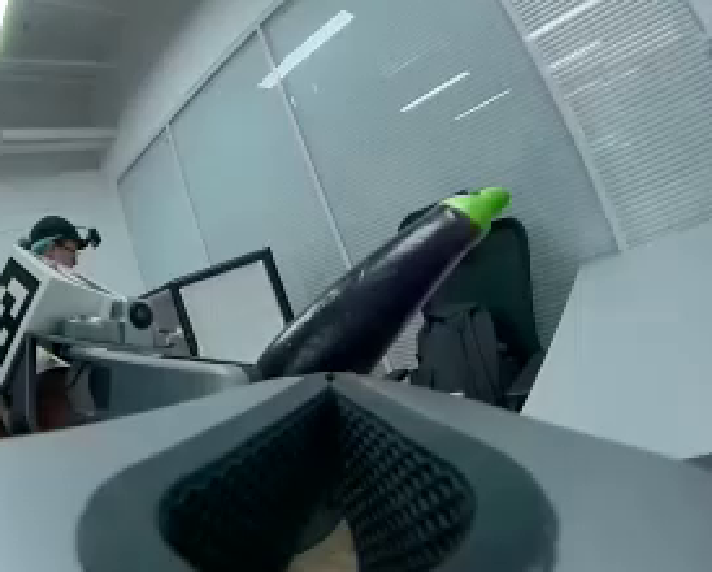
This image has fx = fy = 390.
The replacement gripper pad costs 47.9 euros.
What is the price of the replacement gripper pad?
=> The replacement gripper pad costs 47.9 euros.
Work out how far the spot at pixel [546, 204] is from the camera's viewpoint.
=> about 1.34 m
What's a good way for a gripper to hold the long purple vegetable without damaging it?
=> Gently, around its middle
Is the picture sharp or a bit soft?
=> The picture is a bit soft, with little fine detail.
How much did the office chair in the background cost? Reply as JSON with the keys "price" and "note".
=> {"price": null, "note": "The photo doesn't show what the chair cost, so I can't tell."}
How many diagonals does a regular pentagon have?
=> A regular pentagon has five diagonals.
Distance of the eggplant at pixel [385, 287] from the lens?
=> about 0.16 m
